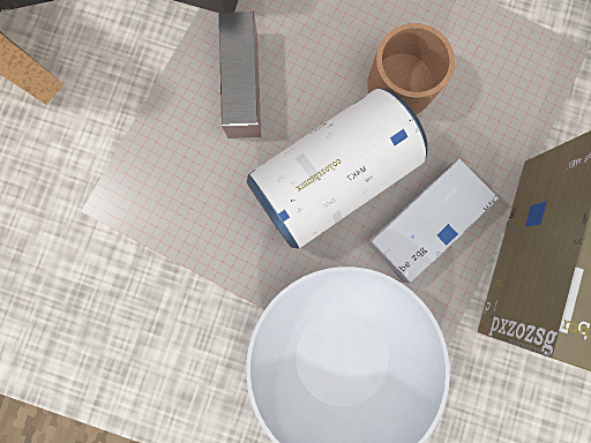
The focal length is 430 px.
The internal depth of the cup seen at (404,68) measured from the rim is 3.8 cm.
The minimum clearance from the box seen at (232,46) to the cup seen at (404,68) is 9.1 cm.
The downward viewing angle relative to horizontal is 84 degrees.
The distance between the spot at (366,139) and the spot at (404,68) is 10.9 cm.
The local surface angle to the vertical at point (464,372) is 90 degrees.
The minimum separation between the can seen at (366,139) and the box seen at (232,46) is 2.9 cm.
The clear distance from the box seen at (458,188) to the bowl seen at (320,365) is 1.3 cm.
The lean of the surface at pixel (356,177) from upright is 60 degrees.
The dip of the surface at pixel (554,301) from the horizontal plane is 90 degrees.
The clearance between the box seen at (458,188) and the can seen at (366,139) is 1.8 cm.
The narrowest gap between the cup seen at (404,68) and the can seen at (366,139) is 0.4 cm.
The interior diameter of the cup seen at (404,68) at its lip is 5.0 cm.
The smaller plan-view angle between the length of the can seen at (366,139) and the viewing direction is 55 degrees.
